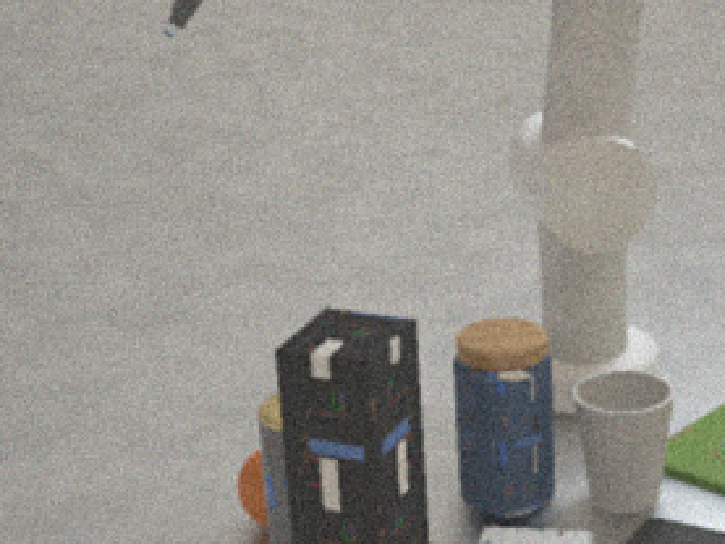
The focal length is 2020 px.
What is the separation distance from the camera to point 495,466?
1.424 m

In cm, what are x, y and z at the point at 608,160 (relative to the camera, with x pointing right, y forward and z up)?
(18.5, 151.6, 8.4)

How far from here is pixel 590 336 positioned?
1583 mm

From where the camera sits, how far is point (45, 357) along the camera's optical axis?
1.761 metres

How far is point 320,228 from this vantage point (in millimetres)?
2009

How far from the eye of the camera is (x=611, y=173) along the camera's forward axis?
1.520 metres

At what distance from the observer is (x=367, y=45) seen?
2615 mm

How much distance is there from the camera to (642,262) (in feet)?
6.149

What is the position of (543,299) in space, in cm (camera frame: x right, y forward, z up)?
(14.3, 159.8, -2.2)

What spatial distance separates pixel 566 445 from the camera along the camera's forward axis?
1541 mm

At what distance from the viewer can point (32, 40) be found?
8.970 ft

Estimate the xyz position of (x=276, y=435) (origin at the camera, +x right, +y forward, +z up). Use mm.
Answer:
(-57, 1337, -108)
